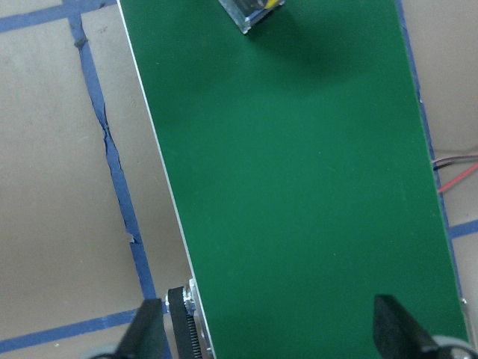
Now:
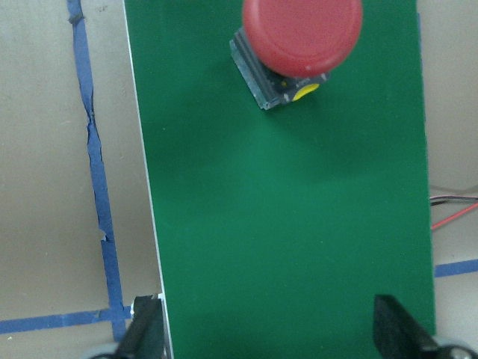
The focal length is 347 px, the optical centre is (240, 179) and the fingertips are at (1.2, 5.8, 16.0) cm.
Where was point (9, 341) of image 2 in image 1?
[56, 348]
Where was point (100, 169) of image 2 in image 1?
[120, 176]
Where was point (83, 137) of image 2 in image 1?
[101, 150]
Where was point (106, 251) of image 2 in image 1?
[136, 253]
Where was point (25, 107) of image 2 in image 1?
[46, 129]
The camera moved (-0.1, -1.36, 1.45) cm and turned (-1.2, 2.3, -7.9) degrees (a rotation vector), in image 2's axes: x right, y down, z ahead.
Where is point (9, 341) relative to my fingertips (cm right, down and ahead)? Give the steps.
Same point in image 1: (56, 348)
Lens distortion: small
Without the rotation = (56, 348) rotated by (1.2, -2.3, 7.9) degrees = (18, 315)
Shift in y = 315 - 341 = -26 px
Pixels from centre = 315 - 179 = 136 px
Depth = (focal length * move down - pixels from centre * move ahead) / shift = (347 * (-1.36) - 136 * 1.45) / (-26) = (-471.92 - 197.2) / (-26) = -669.12 / (-26) = 25.7 cm
Right of the camera: about -17.3 cm
Down from the camera: about 12.1 cm
From the fingertips = (right, down, depth) - fingertips = (-17.3, 12.1, 25.7) - (1.2, 5.8, 16.0) = (-18.5, 6.3, 9.7) cm
Would closing now pinch that exact spot? no
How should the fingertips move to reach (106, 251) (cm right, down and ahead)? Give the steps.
Same point in image 1: (136, 253)
Lens distortion: small
Without the rotation = (136, 253) rotated by (1.2, -2.3, 7.9) degrees = (112, 230)
Shift in y = 230 - 251 = -21 px
Pixels from centre = 230 - 179 = 51 px
Depth = (focal length * move down - pixels from centre * move ahead) / shift = (347 * (-1.36) - 51 * 1.45) / (-21) = (-471.92 - 73.95) / (-21) = -545.87 / (-21) = 26.0 cm
Right of the camera = (x - centre x) * depth / focal length = (106 - 240) * 26.0 / 347 = -10.0 cm
Down from the camera = (y - centre y) * depth / focal length = (251 - 179) * 26.0 / 347 = 5.4 cm
From the fingertips = (right, down, depth) - fingertips = (-10.0, 5.4, 26.0) - (1.2, 5.8, 16.0) = (-11.2, -0.4, 10.0) cm
Would closing now pinch that exact spot? no
